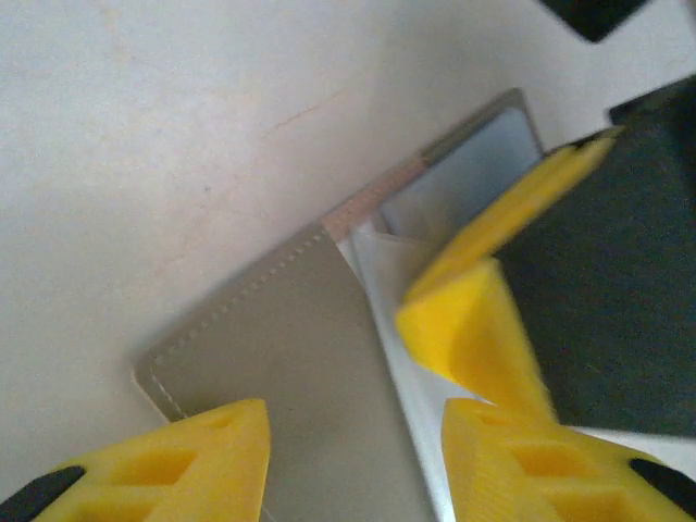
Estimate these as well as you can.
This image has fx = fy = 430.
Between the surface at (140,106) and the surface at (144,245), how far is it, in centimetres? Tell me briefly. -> Straight line: 3cm.
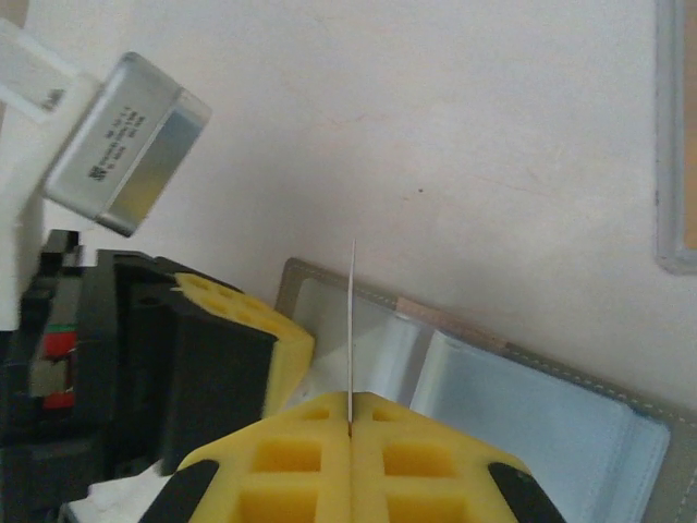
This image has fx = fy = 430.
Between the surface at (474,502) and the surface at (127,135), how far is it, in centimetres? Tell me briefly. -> Straight line: 11cm.
